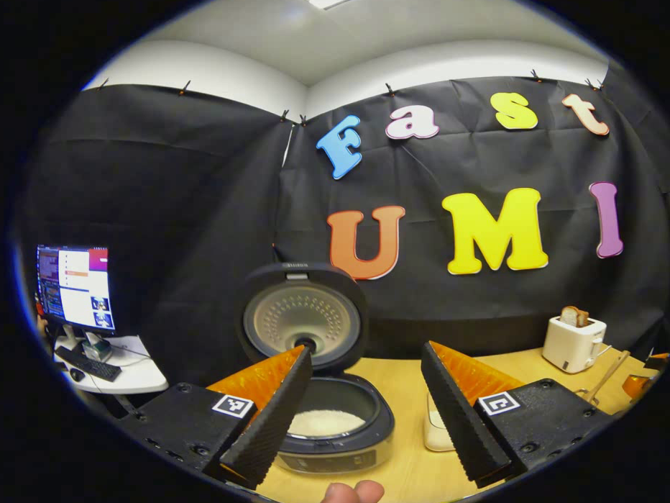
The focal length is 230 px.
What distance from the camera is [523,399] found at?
4.6 centimetres

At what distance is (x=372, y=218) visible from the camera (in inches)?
32.61

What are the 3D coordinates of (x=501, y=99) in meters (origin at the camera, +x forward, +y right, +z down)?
(0.499, 0.588, -0.661)

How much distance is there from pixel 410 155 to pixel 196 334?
115.3cm

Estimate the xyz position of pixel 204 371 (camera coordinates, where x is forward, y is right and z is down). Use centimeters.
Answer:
(73.2, -57.9, 56.5)

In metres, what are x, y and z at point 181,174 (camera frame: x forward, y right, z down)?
(0.724, -0.633, -0.341)

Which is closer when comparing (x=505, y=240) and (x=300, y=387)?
(x=300, y=387)

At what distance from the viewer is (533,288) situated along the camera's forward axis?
19.01 inches

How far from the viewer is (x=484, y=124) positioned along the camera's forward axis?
0.56m

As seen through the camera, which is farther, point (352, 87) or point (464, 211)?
point (352, 87)

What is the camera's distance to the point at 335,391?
0.35 m

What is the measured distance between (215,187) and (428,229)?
860mm

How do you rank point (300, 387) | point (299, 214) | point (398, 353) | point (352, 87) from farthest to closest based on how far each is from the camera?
point (352, 87)
point (299, 214)
point (398, 353)
point (300, 387)

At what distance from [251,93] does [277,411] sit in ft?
6.16

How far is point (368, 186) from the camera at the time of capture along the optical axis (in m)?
0.85

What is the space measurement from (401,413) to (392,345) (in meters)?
0.37

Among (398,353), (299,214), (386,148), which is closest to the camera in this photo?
(398,353)

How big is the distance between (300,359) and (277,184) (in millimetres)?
1061

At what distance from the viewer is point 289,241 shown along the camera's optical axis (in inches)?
38.70

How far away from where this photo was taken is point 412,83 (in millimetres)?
753

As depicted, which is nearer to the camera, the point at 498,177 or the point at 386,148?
the point at 498,177

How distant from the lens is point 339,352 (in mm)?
381

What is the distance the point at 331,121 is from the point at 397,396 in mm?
1261
